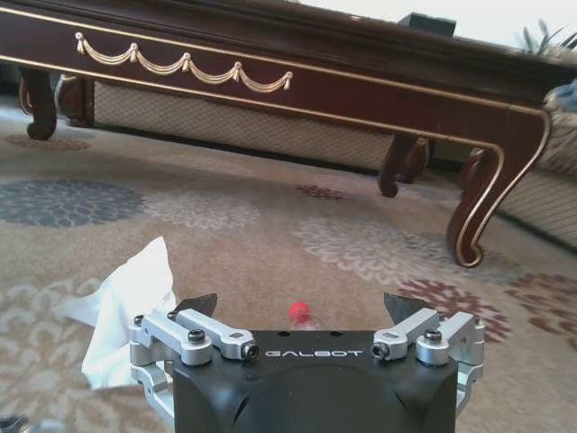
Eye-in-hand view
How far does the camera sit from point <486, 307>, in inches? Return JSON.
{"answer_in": 28.6}
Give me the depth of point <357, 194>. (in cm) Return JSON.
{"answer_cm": 152.7}
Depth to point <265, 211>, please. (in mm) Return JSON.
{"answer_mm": 1073}
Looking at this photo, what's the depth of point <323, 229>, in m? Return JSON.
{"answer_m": 1.007}
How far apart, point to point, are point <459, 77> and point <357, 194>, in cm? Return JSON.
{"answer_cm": 79.2}
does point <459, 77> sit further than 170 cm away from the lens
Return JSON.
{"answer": false}
